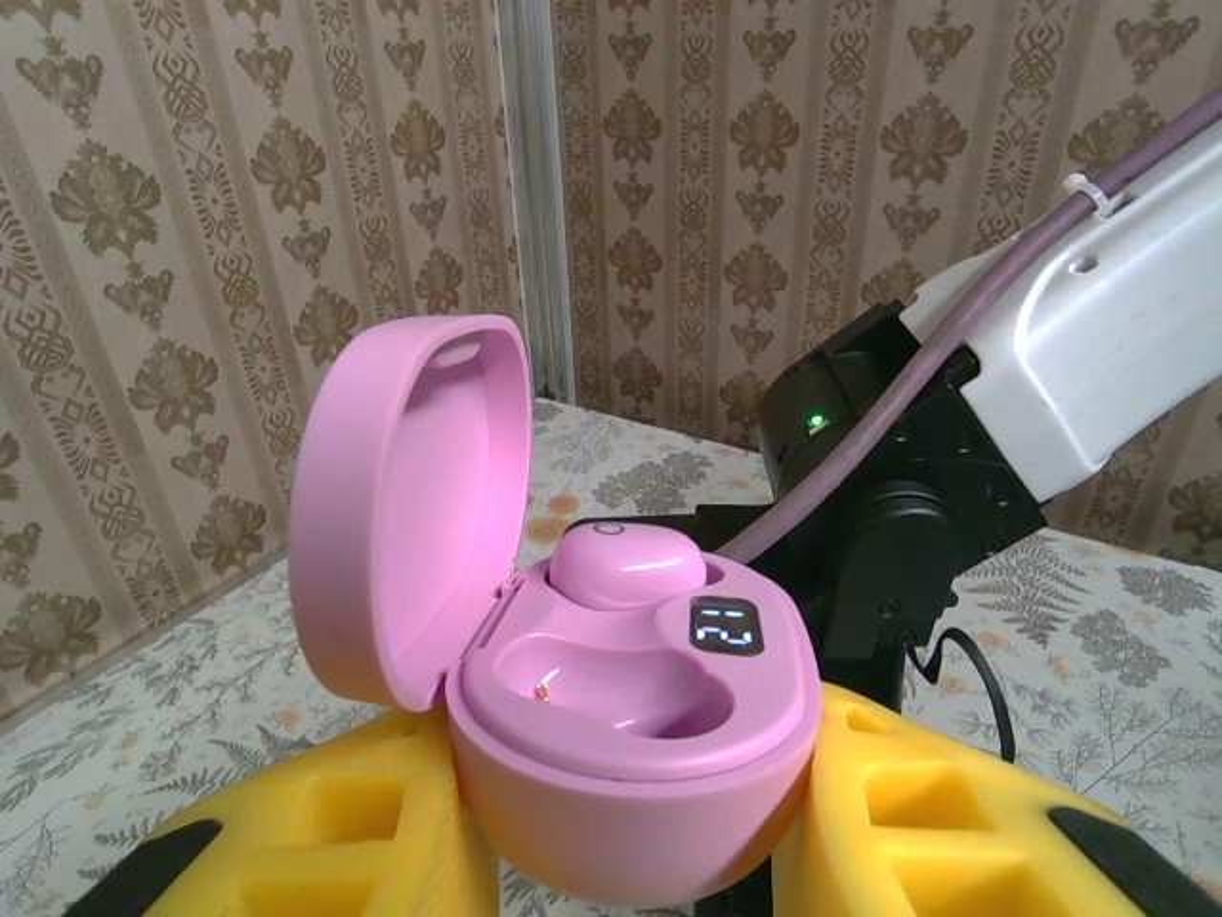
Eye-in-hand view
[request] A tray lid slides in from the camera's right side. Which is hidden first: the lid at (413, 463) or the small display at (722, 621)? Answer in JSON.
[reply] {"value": "the small display"}
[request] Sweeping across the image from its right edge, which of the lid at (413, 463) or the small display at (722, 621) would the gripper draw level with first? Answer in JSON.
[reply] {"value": "the small display"}
